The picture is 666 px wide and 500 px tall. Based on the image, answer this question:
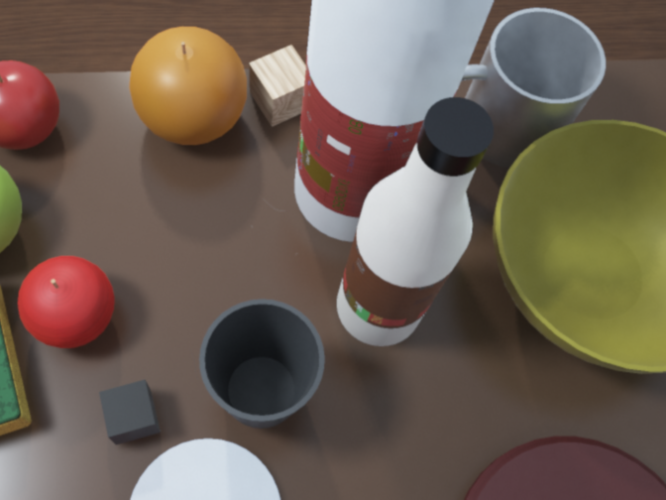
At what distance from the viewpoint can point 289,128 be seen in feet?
1.94

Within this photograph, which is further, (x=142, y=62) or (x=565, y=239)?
(x=565, y=239)

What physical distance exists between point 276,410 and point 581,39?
336mm

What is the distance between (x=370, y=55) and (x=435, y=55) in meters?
0.03

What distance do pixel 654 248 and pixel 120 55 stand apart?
1.17m

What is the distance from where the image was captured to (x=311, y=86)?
0.43m

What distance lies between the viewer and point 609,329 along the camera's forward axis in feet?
1.78

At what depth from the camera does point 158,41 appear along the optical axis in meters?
0.53

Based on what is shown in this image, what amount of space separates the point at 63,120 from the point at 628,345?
44.1 centimetres

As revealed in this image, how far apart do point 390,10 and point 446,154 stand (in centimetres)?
7.1

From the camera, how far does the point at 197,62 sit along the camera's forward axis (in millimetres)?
516

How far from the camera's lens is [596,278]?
0.56 metres

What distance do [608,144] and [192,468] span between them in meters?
0.36

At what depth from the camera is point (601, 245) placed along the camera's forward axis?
1.873ft

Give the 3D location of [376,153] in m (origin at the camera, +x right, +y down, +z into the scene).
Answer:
(0.025, -0.056, 0.443)

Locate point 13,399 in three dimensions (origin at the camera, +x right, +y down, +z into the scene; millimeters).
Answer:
(-196, 91, 462)

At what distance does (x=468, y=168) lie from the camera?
0.34 m

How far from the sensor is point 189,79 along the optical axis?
512mm

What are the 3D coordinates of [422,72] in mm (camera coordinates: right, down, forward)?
(44, -86, 375)
